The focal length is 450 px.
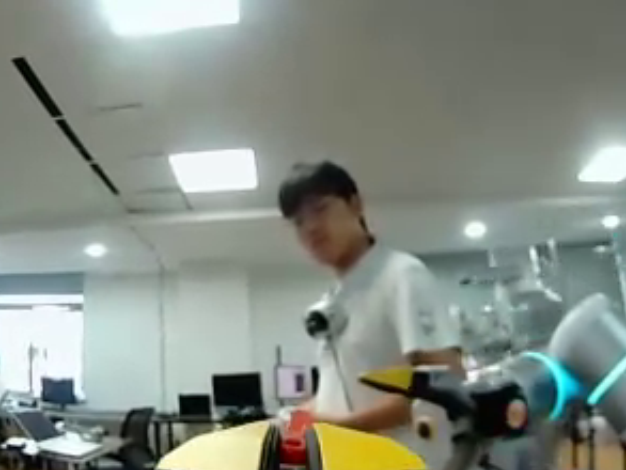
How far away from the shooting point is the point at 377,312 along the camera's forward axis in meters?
0.913

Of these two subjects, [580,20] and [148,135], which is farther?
[148,135]

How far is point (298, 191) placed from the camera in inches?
39.70

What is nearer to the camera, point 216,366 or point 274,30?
point 274,30

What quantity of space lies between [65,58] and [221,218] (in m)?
2.208

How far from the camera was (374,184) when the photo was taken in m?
3.793

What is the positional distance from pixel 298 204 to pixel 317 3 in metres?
1.318

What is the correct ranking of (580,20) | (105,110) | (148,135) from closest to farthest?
1. (580,20)
2. (105,110)
3. (148,135)

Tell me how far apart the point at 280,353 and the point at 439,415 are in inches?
186.85

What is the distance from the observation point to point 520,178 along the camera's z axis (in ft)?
12.846

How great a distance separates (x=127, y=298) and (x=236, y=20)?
4.116 meters

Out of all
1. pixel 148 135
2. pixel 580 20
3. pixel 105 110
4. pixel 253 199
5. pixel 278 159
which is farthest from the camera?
pixel 253 199

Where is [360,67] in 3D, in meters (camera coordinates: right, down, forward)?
(0.261, -0.917, 2.354)

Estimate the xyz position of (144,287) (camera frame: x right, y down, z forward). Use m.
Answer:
(-2.006, 0.629, 5.116)

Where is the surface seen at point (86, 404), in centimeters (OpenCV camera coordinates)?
(-268.0, 203.7, 464.4)

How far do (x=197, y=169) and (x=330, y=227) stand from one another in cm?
242.0

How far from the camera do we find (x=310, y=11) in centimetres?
192.9

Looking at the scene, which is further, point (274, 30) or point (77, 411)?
point (77, 411)

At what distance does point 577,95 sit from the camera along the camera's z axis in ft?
8.680

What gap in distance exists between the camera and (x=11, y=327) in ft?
15.905

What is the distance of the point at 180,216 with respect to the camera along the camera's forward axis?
3860 mm

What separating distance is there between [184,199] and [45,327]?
9.617 feet

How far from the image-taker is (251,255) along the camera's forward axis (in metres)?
5.090
